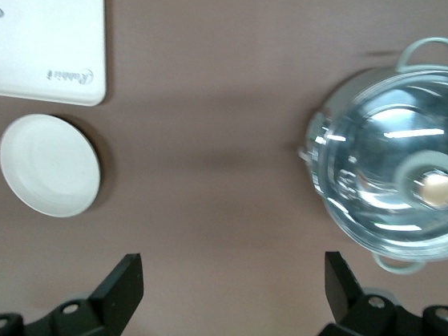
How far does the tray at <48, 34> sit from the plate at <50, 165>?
0.241 m

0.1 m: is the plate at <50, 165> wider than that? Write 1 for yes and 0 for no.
1

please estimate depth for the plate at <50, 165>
0.592 m

